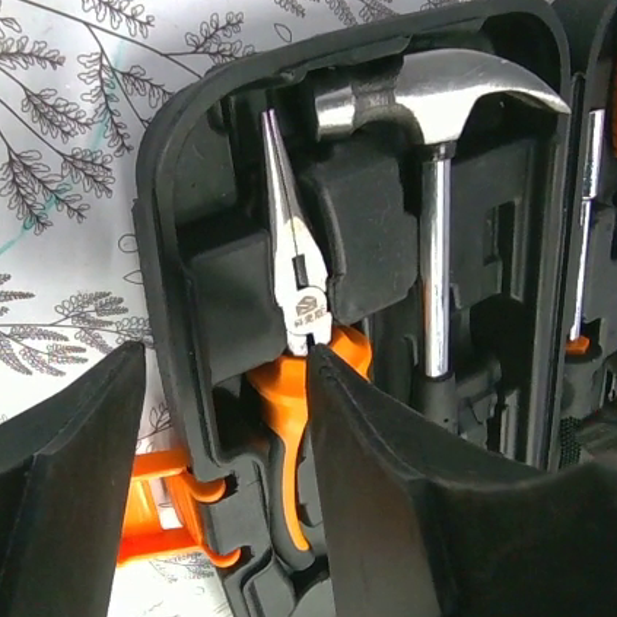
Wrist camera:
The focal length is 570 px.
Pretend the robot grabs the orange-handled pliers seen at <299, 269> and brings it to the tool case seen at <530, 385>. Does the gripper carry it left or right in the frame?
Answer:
right
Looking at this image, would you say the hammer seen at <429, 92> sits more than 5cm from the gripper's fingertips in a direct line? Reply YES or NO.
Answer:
YES
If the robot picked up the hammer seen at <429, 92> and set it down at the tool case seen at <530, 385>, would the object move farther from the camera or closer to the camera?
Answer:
farther
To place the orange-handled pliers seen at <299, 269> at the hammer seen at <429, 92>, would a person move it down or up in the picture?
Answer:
up
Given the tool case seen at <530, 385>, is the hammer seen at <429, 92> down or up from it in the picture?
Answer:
up
